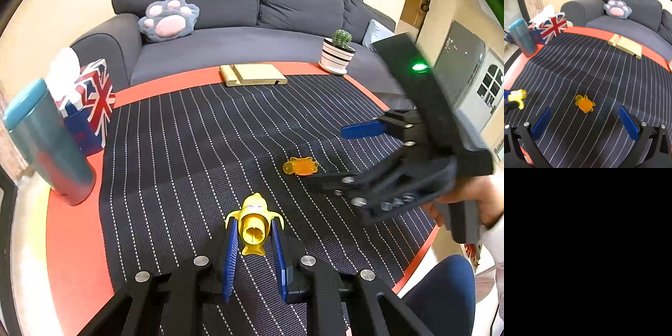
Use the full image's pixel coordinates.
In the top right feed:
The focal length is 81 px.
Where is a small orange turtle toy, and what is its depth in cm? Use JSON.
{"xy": [584, 102], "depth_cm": 15.1}
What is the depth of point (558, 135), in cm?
13.4
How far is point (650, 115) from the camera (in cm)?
13.6
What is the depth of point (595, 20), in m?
0.472
